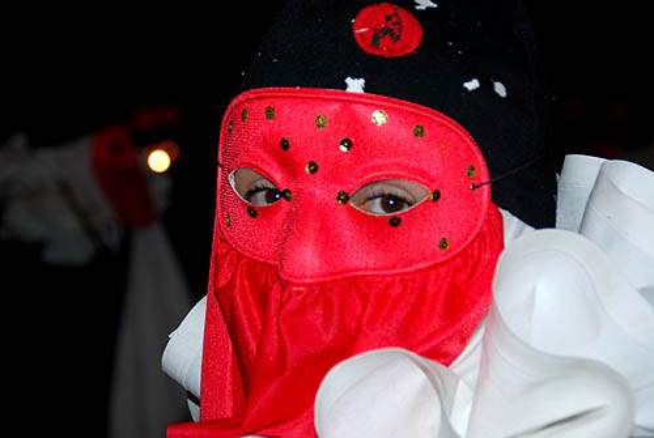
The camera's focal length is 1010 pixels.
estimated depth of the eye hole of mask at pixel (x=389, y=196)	613 millimetres
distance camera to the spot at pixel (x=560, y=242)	575 millimetres
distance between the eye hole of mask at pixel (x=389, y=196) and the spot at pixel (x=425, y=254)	41 millimetres
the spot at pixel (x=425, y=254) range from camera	607 millimetres
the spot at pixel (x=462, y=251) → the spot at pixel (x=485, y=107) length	88 millimetres
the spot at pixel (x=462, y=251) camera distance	608 millimetres
